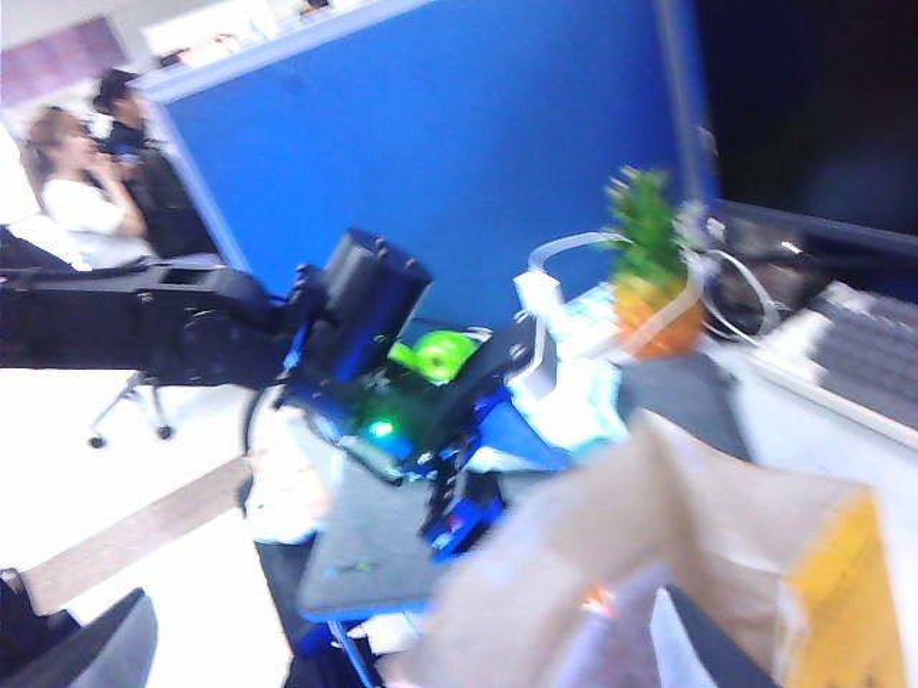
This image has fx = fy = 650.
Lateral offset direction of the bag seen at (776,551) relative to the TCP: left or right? It's right for the bag seen at (776,551).
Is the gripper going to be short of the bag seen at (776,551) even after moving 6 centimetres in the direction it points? yes
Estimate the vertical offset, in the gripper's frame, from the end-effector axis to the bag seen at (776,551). The gripper should go 11.9 centimetres down.
